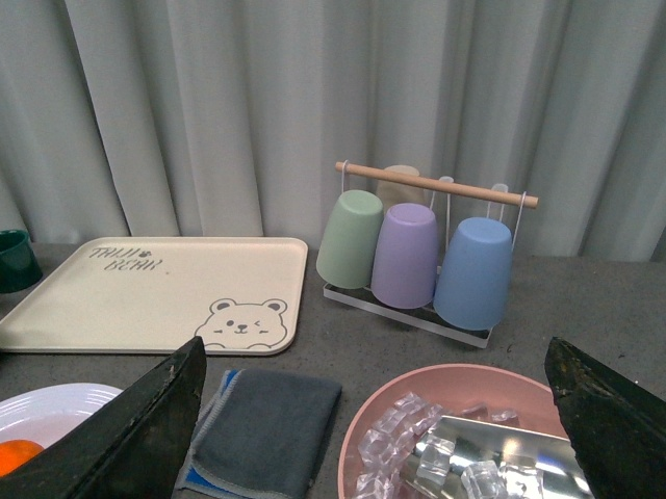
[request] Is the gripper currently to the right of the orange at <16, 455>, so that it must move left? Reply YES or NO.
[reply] YES
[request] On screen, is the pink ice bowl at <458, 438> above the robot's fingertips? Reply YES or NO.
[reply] NO.
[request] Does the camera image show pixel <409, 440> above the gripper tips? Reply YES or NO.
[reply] NO.
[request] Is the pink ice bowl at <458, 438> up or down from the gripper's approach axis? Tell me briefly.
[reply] The gripper should go down.
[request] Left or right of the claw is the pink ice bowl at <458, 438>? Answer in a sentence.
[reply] To bring the tool in line with the pink ice bowl at <458, 438>, nudge it right.
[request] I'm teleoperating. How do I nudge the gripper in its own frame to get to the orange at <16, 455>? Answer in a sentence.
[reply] It's 26.7 centimetres left, 24.1 centimetres down and 13.1 centimetres forward in the gripper's frame.
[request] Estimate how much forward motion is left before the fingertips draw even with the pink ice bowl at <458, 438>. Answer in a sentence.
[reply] Measured along the approach axis, the fingertips are short of the pink ice bowl at <458, 438> by 12.5 centimetres.
